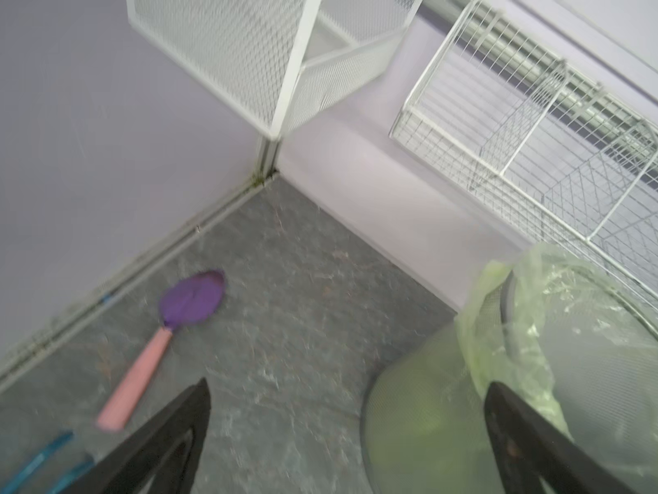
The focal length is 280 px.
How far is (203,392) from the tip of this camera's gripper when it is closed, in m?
0.045

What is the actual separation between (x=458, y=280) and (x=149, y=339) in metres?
0.546

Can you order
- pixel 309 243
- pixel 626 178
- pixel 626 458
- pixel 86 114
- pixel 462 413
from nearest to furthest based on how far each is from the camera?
pixel 462 413 < pixel 86 114 < pixel 626 458 < pixel 626 178 < pixel 309 243

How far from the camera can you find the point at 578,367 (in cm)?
32.6

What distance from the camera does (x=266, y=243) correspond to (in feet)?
1.666

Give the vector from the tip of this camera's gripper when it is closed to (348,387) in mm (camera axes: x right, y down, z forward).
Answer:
(27, 149, 327)

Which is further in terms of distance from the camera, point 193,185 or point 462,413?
point 193,185

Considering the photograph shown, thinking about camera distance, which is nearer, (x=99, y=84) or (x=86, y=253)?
(x=99, y=84)

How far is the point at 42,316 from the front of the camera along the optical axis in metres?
0.330

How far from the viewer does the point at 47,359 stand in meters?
0.324

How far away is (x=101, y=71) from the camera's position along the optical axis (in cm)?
24.0

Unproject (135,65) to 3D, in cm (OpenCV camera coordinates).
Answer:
(-18.0, -15.9, 26.4)

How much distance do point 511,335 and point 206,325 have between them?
1.205 ft

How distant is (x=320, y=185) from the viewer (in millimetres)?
606

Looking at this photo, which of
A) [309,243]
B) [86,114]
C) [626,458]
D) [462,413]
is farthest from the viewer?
[309,243]

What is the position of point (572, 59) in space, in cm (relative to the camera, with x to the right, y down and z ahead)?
(29.1, -20.9, 31.6)

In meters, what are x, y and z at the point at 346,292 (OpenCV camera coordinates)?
(0.034, 0.079, 0.514)

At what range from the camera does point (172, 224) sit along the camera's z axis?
0.462 meters

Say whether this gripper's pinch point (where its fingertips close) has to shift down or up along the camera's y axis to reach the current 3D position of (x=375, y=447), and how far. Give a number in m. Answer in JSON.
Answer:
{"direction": "down", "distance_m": 0.187}

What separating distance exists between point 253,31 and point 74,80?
0.528 feet

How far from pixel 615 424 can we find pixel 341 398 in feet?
1.047

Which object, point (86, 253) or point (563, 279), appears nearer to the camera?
point (563, 279)

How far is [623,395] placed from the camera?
0.295 metres

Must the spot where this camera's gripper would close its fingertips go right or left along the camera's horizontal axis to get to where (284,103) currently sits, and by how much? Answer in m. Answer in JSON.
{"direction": "left", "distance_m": 0.034}

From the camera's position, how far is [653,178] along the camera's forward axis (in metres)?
0.334

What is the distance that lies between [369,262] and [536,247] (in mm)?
332

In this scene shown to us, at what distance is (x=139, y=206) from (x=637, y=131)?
0.622m
